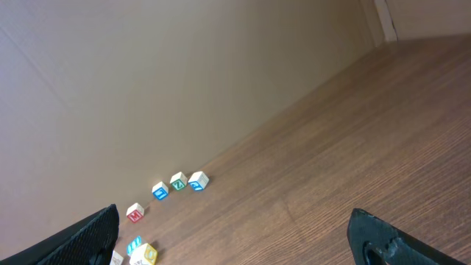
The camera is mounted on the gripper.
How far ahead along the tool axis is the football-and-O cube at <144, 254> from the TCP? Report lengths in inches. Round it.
8
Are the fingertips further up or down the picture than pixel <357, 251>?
up
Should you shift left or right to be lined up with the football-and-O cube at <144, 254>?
left
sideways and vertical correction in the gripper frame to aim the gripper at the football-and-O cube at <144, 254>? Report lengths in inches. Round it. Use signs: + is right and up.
-6, -12
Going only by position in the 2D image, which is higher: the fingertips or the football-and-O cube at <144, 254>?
the fingertips
